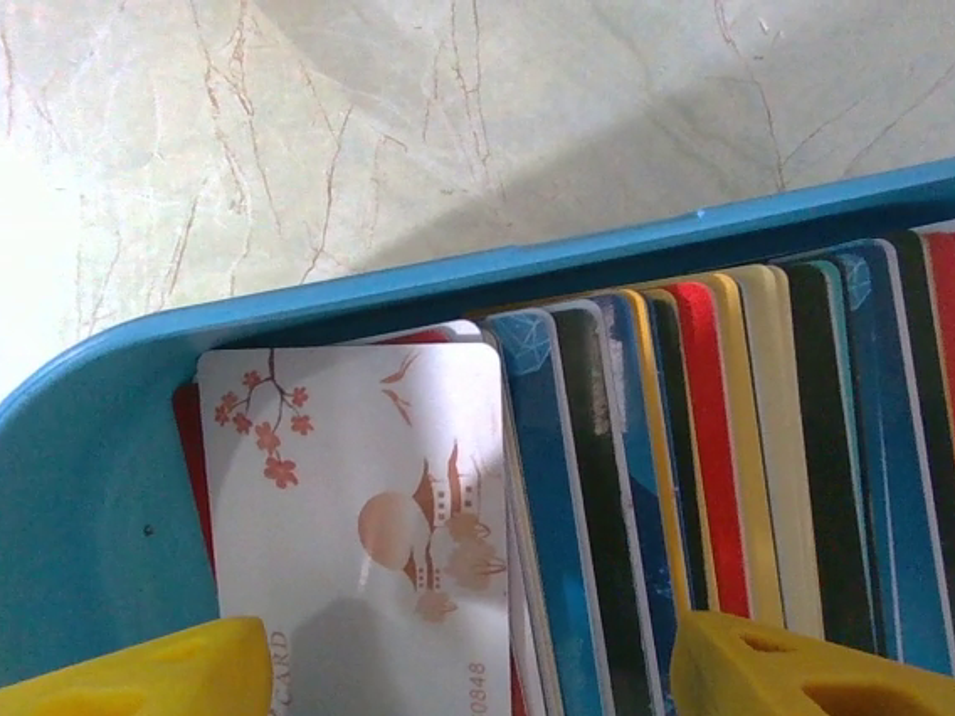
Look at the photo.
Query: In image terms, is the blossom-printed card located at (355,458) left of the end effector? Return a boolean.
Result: True
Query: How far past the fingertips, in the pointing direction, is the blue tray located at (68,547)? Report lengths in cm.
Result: Roughly 1.5 cm.
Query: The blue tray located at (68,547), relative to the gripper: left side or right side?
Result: Left, I think.
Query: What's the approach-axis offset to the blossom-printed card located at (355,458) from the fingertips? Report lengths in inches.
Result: 0.9 in.
